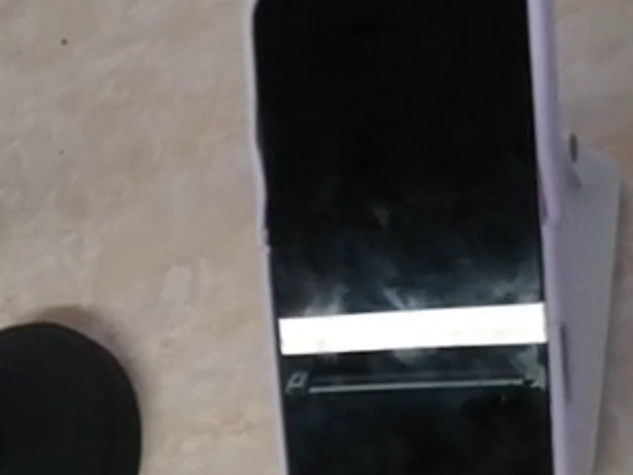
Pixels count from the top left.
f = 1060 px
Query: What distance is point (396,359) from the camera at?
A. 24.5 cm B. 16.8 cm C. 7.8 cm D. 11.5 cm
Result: A
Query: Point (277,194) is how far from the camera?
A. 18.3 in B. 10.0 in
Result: B
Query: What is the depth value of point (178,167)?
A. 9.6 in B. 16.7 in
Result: B
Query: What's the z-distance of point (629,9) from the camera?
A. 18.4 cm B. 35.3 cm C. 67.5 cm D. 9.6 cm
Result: B
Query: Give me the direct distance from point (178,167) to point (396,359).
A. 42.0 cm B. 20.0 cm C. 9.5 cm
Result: B
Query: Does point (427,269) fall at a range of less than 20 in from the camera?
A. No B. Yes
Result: B
